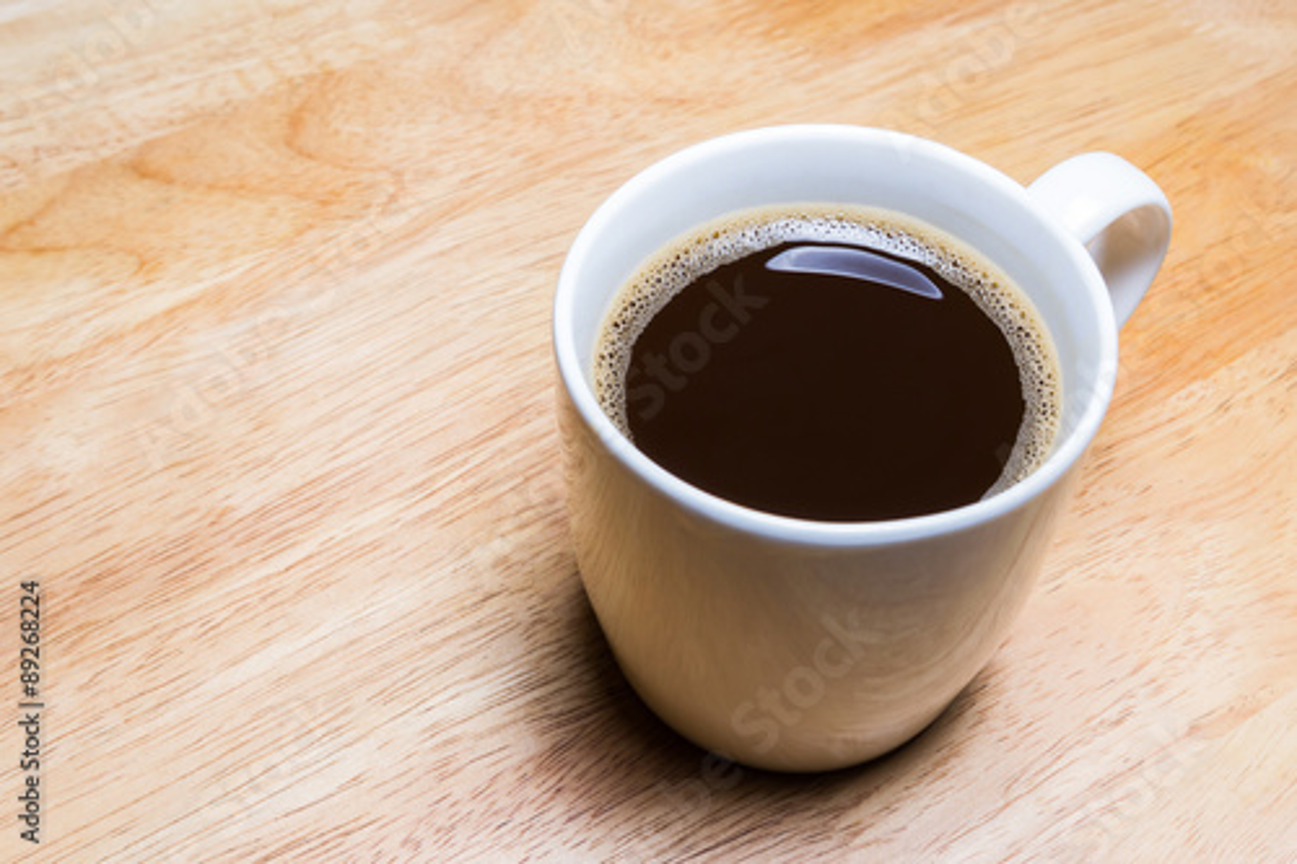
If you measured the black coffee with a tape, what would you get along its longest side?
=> roughly 7.5cm
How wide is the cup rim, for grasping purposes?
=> roughly 8.0cm
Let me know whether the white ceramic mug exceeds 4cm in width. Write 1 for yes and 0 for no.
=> 1
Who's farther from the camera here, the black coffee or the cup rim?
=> the black coffee
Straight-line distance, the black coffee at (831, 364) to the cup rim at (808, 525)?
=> roughly 5.9cm
